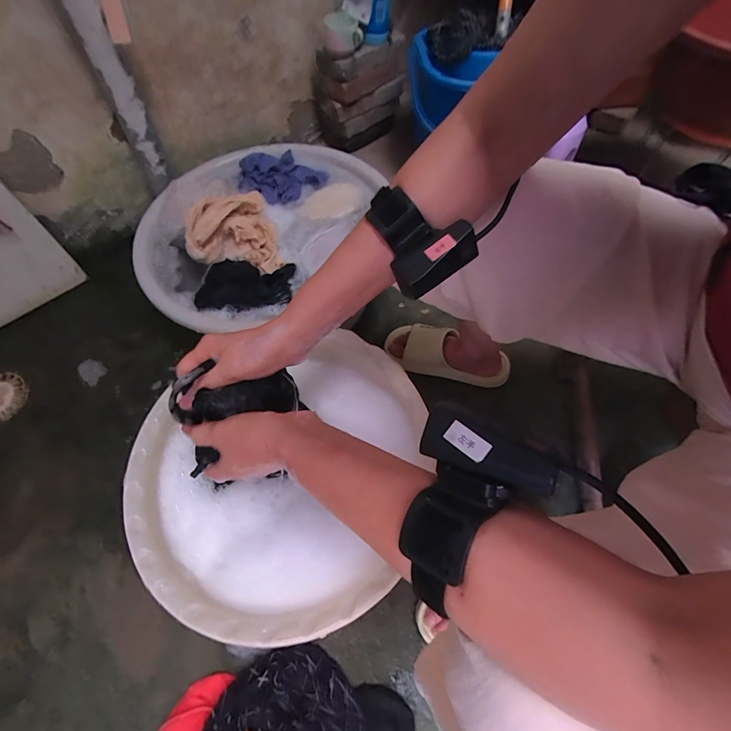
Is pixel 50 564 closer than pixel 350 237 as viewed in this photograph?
No

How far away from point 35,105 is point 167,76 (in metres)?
0.27

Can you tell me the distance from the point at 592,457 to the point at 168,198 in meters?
0.89

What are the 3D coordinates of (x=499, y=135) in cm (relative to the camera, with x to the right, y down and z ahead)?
(9.9, -17.0, 26.7)

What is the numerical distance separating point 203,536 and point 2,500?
20.52 inches

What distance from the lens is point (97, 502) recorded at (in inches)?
25.02

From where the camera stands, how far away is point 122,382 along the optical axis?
2.449 ft

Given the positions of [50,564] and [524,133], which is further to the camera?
[50,564]

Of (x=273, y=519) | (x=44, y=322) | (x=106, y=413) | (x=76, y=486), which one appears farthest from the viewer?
(x=44, y=322)

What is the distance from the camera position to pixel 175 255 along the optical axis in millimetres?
653

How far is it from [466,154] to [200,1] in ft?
2.91

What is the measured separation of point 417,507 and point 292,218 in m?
0.65

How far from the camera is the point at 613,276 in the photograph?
368mm

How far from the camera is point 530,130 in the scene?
0.26m

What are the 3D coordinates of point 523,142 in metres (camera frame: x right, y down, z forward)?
(0.116, -0.165, 0.268)

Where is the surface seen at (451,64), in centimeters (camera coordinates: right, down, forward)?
(18.9, -66.6, 79.3)

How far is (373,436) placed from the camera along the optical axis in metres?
0.45

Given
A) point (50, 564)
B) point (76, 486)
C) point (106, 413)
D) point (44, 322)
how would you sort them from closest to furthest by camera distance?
1. point (50, 564)
2. point (76, 486)
3. point (106, 413)
4. point (44, 322)

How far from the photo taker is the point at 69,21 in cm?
59.2

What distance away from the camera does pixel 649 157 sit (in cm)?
96.3

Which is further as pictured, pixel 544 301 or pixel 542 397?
pixel 542 397

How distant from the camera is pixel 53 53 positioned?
622 millimetres

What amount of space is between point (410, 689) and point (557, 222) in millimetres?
629
